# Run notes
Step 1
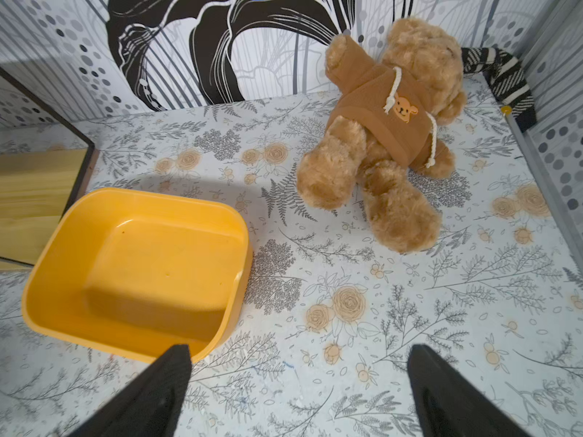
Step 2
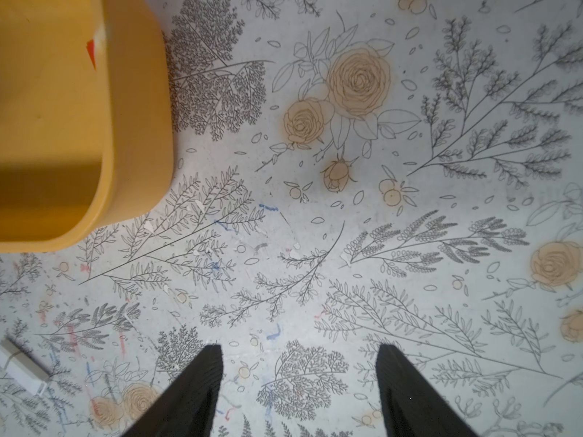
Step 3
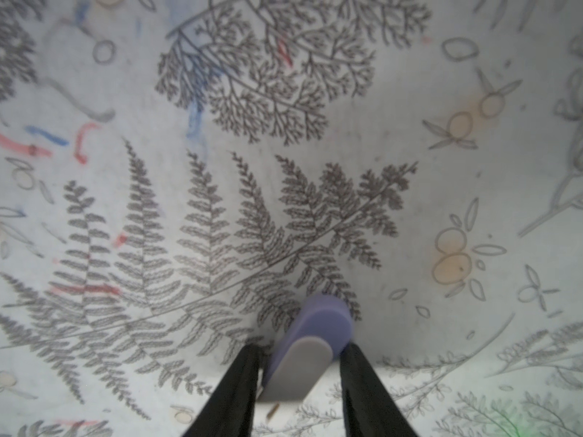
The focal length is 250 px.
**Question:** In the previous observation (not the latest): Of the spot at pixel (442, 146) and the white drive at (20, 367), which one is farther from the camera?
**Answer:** The white drive at (20, 367)

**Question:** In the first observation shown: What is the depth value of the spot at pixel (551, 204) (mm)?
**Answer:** 314 mm

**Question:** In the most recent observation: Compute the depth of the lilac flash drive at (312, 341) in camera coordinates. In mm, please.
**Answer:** 85 mm

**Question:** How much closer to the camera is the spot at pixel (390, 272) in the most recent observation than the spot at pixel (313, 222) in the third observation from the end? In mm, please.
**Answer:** 259 mm

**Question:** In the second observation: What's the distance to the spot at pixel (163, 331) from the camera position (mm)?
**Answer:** 201 mm

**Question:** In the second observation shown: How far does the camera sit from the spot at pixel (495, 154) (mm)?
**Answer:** 145 mm

